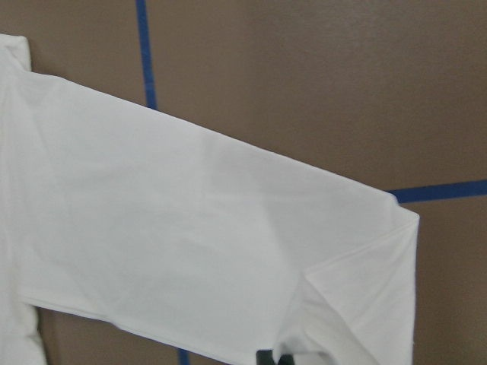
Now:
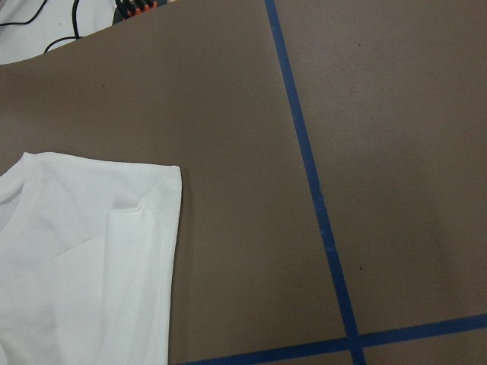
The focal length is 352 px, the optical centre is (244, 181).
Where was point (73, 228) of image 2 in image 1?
[9, 110]
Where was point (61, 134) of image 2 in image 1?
out of view
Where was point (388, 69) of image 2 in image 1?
out of view
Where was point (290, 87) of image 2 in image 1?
out of view
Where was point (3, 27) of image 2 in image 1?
out of view
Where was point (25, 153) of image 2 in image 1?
out of view
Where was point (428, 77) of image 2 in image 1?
out of view
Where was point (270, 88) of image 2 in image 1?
out of view
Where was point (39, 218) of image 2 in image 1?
out of view
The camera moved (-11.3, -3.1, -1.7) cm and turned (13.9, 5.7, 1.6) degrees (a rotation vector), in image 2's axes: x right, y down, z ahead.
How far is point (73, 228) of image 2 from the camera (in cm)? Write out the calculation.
Same point in image 1: (9, 110)
Lens distortion: small
Corrected for the turn = (9, 110) rotated by (-13.9, -5.7, -1.6) degrees = (-41, 202)
Disparity in x = -41 - 73 = -114 px
Pixels from centre = -41 - 244 = -285 px
Depth = (focal length * move right - pixels from centre * move ahead) / disparity = (352 * (-11.3) - (-285) * (-1.7)) / (-114) = (-3977.6 - 484.5) / (-114) = -4462.1 / (-114) = 39.1 cm
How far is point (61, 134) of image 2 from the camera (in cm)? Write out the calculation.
Same point in image 1: out of view, so can't triangulate
Estimated depth ~ 42.4 cm
